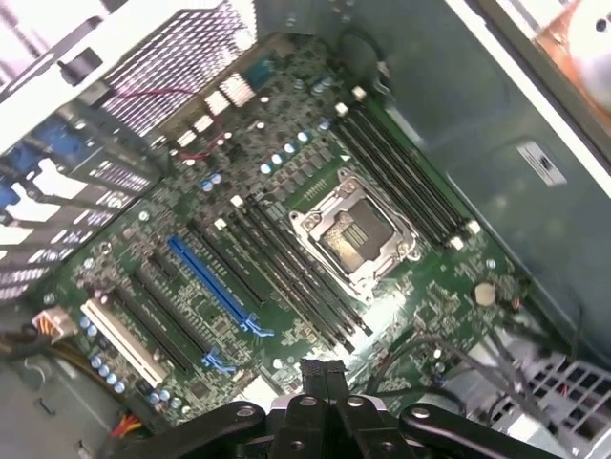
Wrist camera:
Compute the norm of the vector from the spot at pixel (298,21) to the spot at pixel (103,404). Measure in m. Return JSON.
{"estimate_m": 0.318}
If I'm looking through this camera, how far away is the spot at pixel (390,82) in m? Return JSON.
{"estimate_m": 0.293}
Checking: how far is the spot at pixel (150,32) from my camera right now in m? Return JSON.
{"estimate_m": 0.164}
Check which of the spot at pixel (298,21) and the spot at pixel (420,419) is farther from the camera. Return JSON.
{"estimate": "spot at pixel (298,21)"}
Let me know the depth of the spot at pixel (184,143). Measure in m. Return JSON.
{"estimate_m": 0.297}
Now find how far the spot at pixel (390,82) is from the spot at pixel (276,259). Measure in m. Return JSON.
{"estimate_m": 0.168}
